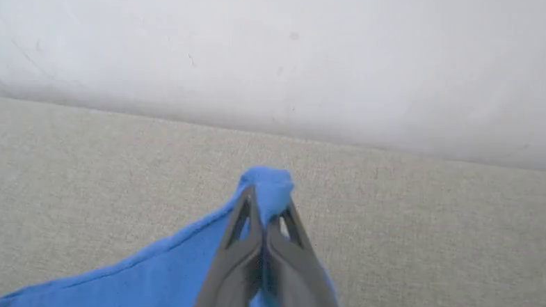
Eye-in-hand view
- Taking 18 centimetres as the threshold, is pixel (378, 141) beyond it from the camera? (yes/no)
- yes
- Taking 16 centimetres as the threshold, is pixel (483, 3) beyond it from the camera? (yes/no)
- yes
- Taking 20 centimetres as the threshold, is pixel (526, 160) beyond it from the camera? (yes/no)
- yes
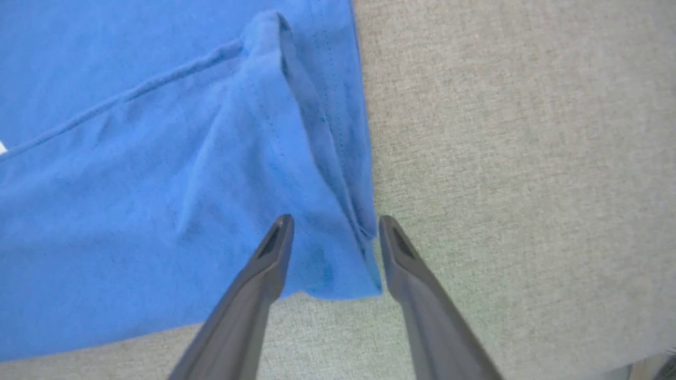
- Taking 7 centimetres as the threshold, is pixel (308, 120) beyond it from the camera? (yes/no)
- yes
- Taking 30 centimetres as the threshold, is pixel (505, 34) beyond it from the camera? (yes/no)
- no
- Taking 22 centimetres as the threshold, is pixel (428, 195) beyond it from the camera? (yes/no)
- no
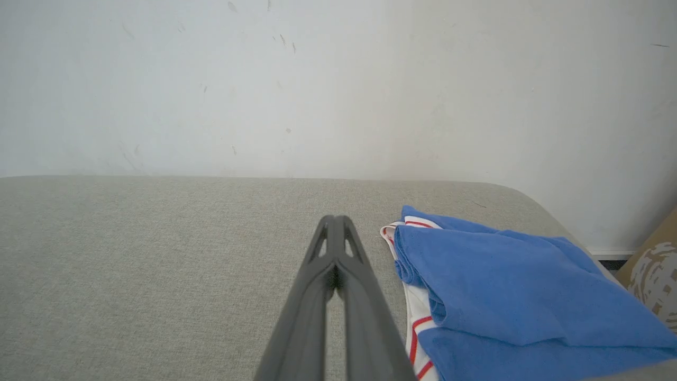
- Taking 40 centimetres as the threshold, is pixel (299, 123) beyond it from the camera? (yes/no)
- yes
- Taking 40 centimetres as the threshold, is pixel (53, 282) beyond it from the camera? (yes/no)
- no
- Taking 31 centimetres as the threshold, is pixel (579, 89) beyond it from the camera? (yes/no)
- yes
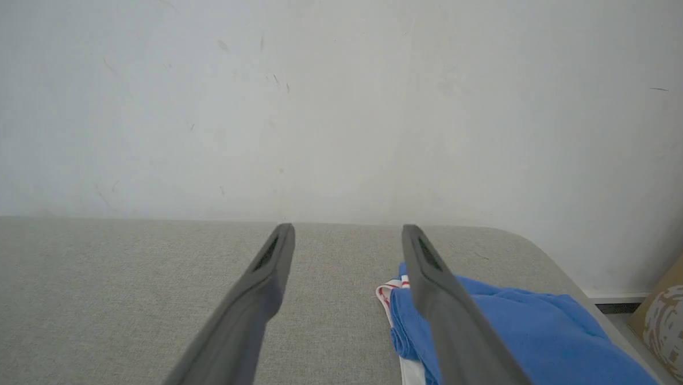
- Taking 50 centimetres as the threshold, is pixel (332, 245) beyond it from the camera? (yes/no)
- no
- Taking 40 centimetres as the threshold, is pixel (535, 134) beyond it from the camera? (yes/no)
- yes
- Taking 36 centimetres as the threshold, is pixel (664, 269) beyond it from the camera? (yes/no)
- yes
